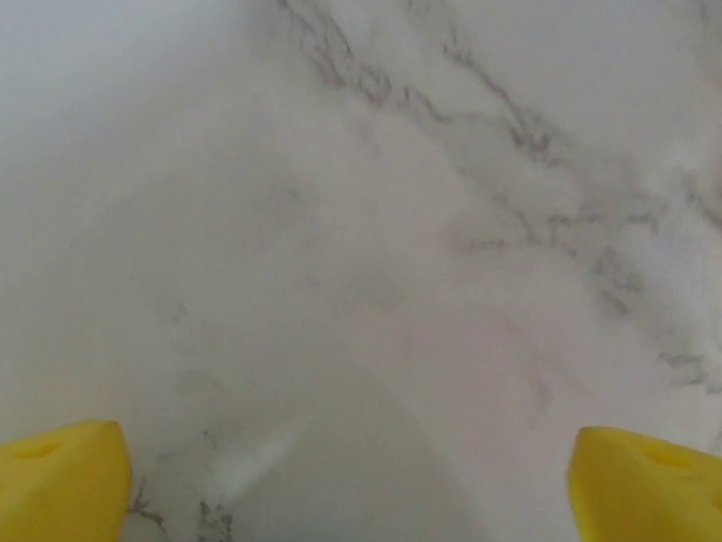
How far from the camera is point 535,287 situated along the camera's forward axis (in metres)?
0.123

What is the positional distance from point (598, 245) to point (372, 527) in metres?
0.077

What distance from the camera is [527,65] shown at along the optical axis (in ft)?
0.403

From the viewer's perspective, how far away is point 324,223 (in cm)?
10.9

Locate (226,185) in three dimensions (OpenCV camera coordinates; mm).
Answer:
(-24, -15, 104)

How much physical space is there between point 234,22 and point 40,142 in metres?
0.040

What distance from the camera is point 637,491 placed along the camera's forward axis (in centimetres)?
7.5

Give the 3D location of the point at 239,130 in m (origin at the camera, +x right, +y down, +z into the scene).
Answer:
(-0.022, -0.025, 0.105)

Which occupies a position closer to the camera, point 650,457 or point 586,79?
point 650,457

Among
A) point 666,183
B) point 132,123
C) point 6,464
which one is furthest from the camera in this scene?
point 666,183

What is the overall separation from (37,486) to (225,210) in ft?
0.175

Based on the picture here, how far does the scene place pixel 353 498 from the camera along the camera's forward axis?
0.111 m

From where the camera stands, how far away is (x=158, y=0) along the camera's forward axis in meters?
0.100

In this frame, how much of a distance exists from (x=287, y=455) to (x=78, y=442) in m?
0.039

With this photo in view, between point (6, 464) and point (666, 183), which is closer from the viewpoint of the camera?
point (6, 464)

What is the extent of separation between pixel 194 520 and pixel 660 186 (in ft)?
0.399

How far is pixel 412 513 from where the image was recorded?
115 millimetres

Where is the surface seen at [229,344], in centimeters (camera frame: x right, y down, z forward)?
(-2.4, 1.3, 10.4)

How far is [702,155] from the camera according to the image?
0.450 ft

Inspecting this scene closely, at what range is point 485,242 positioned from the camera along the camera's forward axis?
12.0cm

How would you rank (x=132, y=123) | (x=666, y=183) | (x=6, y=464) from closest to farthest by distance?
(x=6, y=464) < (x=132, y=123) < (x=666, y=183)
